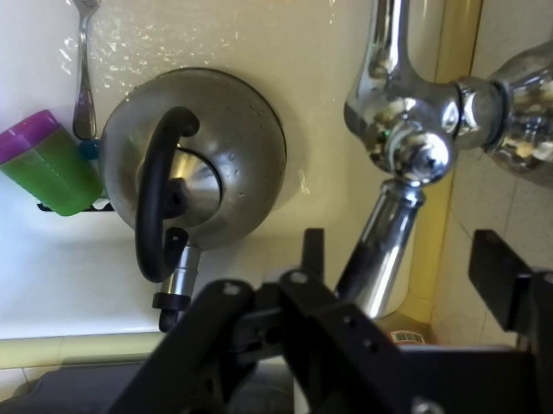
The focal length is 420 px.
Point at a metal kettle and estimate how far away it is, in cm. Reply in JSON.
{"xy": [235, 144], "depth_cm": 38.7}
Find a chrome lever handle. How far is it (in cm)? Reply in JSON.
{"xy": [382, 247], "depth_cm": 14.7}
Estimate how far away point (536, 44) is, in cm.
23.0
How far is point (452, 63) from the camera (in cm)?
31.7
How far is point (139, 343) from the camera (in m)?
0.413
